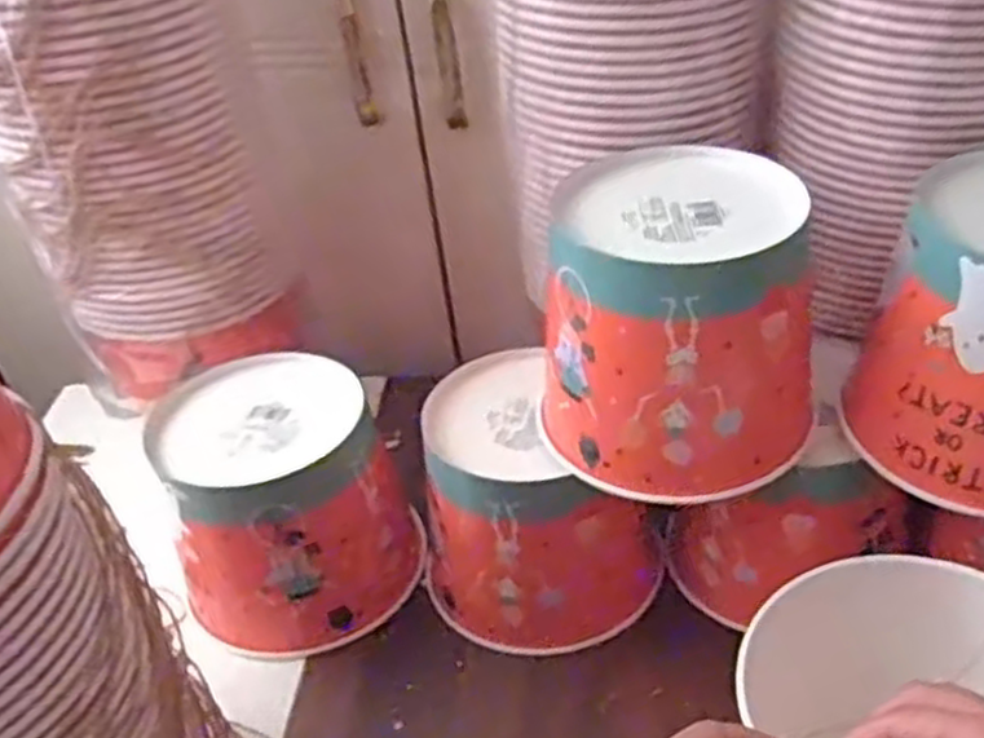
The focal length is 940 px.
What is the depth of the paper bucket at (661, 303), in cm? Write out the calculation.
Endpoints: (677, 144), (677, 506)
Physical size ≈ 20.0 cm
Apparent size = 506 − 144 = 362 px
Depth = focal length × physical size ÷ apparent size = 940 × 20.0 ÷ 362 = 51.9 cm
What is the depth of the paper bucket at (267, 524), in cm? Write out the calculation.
Endpoints: (243, 357), (329, 651)
Physical size ≈ 20.2 cm
Apparent size = √((329 − 243)² + (651 − 357)²) = 306 px
Depth = focal length × physical size ÷ apparent size = 940 × 20.2 ÷ 306 = 62.1 cm
